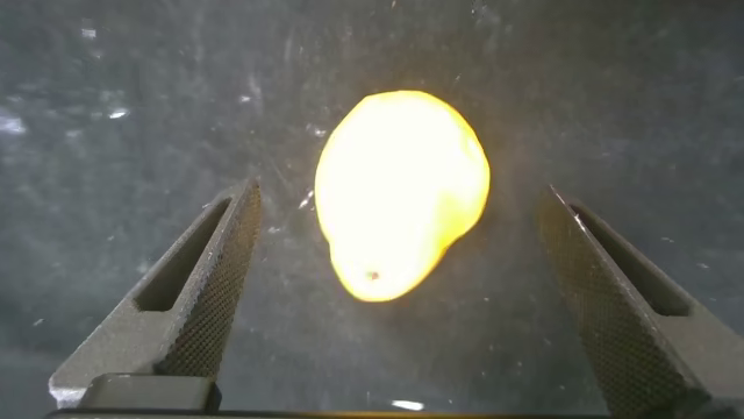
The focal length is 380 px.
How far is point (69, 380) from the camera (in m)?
0.065
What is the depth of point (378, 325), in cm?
21.4
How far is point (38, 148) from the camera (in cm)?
19.3
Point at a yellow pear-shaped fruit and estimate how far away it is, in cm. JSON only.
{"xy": [403, 174], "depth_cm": 12.7}
